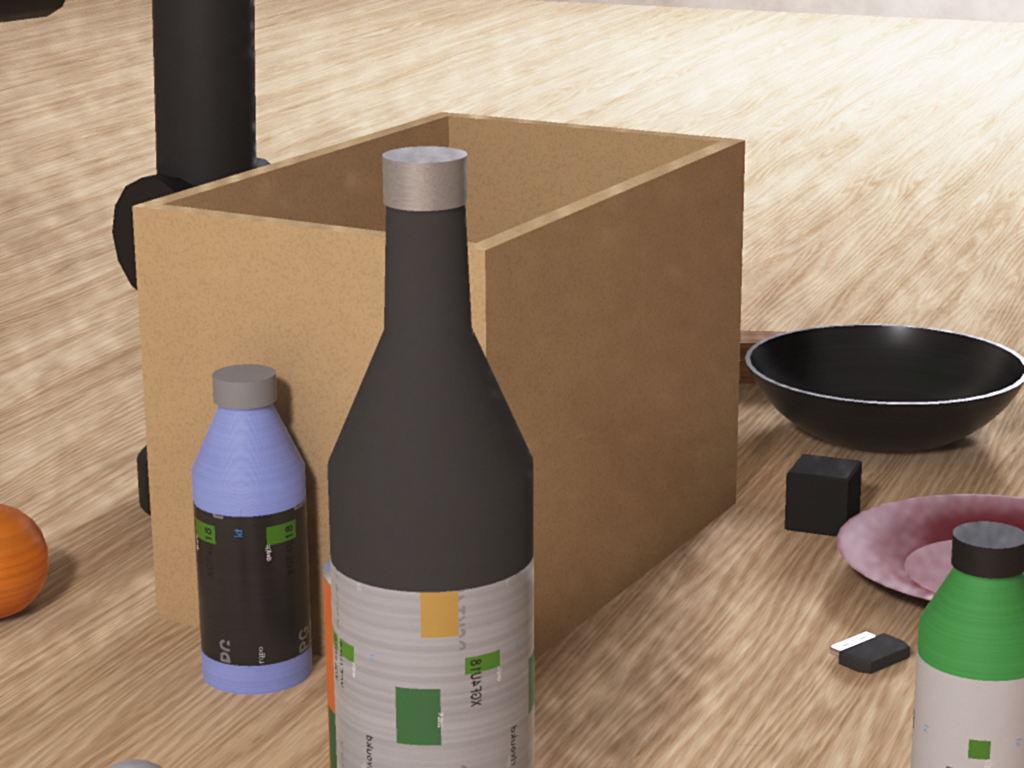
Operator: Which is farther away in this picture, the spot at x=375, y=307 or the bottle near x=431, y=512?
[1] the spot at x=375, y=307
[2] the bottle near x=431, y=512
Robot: 1
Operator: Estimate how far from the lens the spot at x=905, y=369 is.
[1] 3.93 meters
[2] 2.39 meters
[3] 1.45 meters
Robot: 3
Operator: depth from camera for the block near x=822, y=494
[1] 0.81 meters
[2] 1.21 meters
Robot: 2
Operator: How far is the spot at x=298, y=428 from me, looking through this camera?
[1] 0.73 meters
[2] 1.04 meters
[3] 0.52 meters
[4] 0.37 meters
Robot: 2
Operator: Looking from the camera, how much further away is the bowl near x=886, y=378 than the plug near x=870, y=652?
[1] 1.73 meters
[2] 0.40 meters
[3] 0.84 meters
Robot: 2
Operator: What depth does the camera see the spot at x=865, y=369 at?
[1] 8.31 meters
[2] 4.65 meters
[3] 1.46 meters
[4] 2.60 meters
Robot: 3
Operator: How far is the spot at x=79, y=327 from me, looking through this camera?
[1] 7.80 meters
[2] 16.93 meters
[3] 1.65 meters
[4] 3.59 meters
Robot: 3
